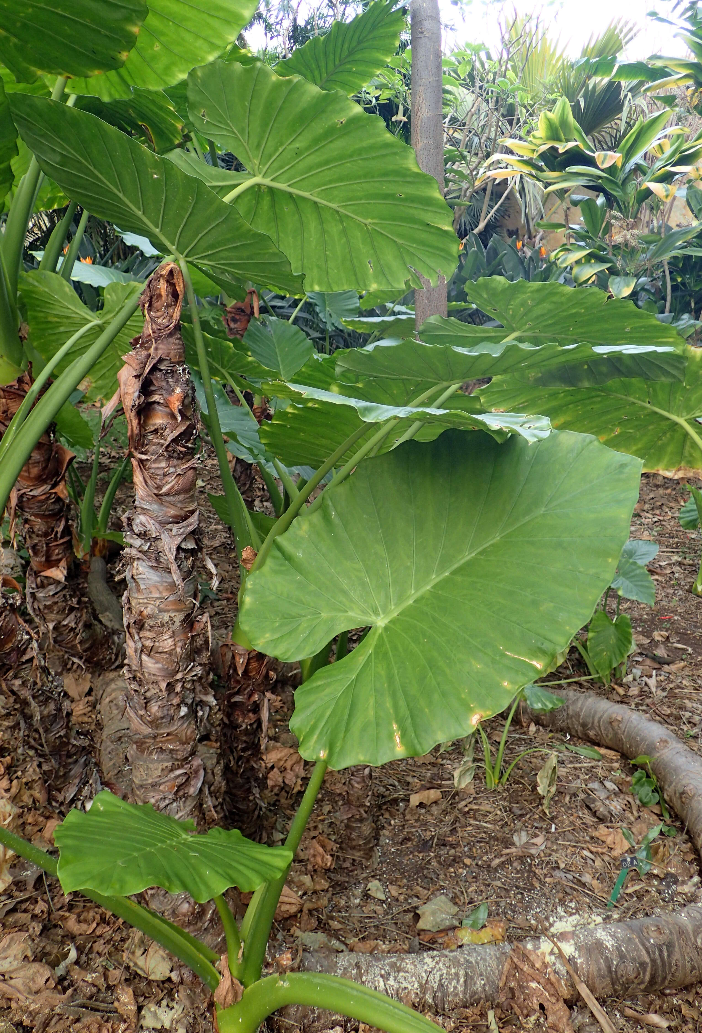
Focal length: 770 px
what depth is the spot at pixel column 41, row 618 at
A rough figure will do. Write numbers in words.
Five feet.

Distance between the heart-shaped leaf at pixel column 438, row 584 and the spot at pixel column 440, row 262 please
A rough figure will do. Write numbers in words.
Two feet.

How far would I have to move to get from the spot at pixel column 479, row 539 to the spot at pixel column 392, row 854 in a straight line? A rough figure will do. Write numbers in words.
Three feet.

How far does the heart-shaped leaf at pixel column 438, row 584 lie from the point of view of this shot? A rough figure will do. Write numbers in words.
Four feet.

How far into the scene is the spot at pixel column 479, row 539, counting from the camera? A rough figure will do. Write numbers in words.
Four feet.

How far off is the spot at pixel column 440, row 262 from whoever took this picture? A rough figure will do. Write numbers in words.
Five feet.

